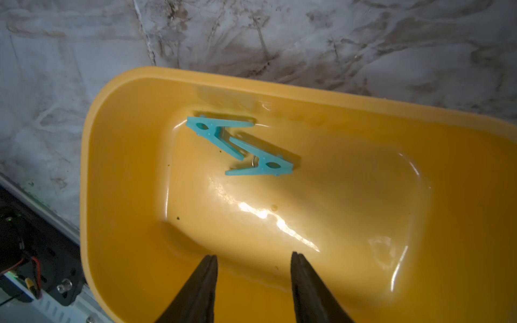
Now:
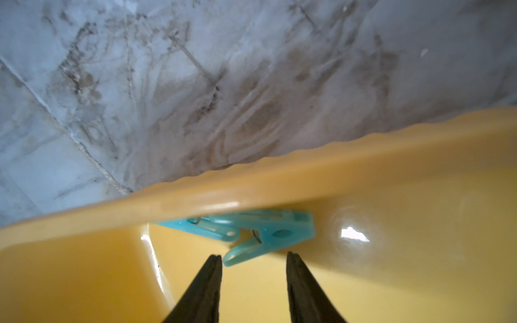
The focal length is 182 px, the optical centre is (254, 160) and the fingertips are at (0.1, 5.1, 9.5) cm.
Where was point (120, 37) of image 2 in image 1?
[220, 1]
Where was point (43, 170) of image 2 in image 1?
[108, 57]
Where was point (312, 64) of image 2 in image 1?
[328, 77]
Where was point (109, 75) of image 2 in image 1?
[200, 19]
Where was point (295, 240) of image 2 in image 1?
[279, 172]
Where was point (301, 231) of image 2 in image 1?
[285, 168]
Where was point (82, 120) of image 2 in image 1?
[163, 38]
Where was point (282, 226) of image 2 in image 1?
[275, 160]
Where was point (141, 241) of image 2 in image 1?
[171, 130]
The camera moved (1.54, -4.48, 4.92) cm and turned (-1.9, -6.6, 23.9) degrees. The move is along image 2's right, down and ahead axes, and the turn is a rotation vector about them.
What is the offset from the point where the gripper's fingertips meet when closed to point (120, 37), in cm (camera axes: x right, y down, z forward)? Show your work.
Match in image 1: (220, 1)
Lens distortion: small, but non-square pixels can throw off triangulation
Depth ≈ 10.1 cm
Right of the camera ≈ -7.5 cm
Down from the camera ≈ -6.4 cm
Offset = (right, down, depth) - fingertips = (-7.5, -6.4, 10.1) - (0.1, 5.1, 9.5) = (-7.6, -11.5, 0.6) cm
If I closed now, would that point be between the fingertips? no
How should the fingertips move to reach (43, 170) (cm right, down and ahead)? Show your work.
Match in image 1: (108, 57)
Lens distortion: small
With the camera's turn undone = (108, 57) rotated by (1.9, 6.6, -23.9) degrees = (111, 118)
Parallax in x = 111 - 43 = 68 px
Pixels from centre = 111 - 254 = -143 px
Depth = (focal length * move right - pixels from centre * move ahead) / parallax = (182 * 1.54 - (-143) * 4.92) / 68 = (280.28 - (-703.56)) / 68 = 983.84 / 68 = 14.5 cm
Right of the camera = (x - centre x) * depth / focal length = (43 - 254) * 14.5 / 182 = -16.8 cm
Down from the camera = (y - centre y) * depth / focal length = (170 - 160) * 14.5 / 182 = 0.8 cm
Offset = (right, down, depth) - fingertips = (-16.8, 0.8, 14.5) - (0.1, 5.1, 9.5) = (-16.9, -4.3, 5.0) cm
If I closed now, would that point be between the fingertips? no
